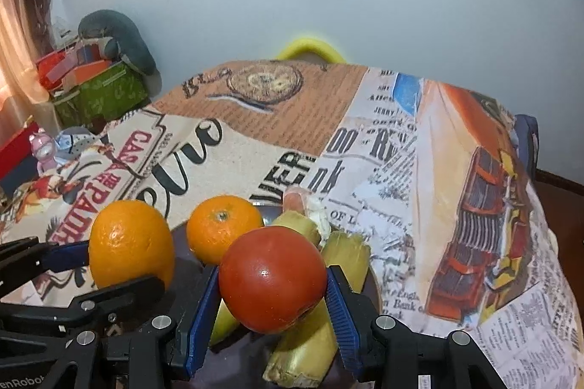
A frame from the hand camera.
Input: In the camera's view, which way would the orange at (x=130, y=238) need to slide to line up with the red tomato at (x=272, y=275): left or right? Answer in JSON.
Output: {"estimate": "right"}
Input: If a pointer moved straight across the picture from left to right, would it pass the red tomato at (x=272, y=275) before the orange at (x=130, y=238)? Answer in JSON.
Output: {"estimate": "no"}
